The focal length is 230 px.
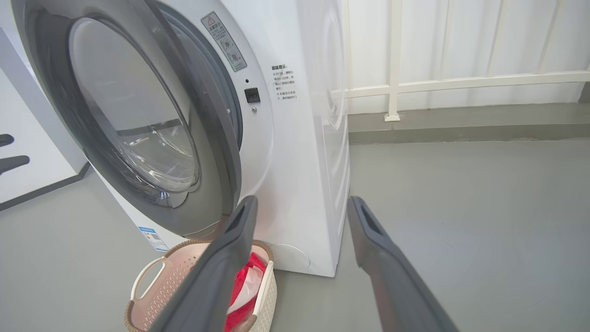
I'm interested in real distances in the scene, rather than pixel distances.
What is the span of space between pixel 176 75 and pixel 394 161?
815mm

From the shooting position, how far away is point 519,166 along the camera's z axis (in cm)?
72.1

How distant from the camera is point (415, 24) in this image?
2.702ft

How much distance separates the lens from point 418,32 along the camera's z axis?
835 millimetres

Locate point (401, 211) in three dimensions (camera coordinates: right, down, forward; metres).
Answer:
(0.306, 0.130, 0.654)

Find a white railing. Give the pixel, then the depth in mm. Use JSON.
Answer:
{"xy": [461, 82], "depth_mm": 869}

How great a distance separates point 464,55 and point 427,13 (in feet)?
0.72

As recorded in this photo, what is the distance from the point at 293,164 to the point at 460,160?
2.442 ft

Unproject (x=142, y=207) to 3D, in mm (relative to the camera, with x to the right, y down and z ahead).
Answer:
(-324, 86, 461)

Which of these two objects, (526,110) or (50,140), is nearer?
(526,110)

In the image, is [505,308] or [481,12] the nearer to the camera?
[505,308]

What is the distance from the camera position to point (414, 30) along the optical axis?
834 mm

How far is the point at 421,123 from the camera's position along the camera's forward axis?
93.1 centimetres

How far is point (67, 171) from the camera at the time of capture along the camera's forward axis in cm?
119.0

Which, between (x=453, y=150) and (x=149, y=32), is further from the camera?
(x=453, y=150)

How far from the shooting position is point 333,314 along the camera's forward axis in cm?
44.4

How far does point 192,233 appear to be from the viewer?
0.41m

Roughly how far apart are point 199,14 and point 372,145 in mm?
846
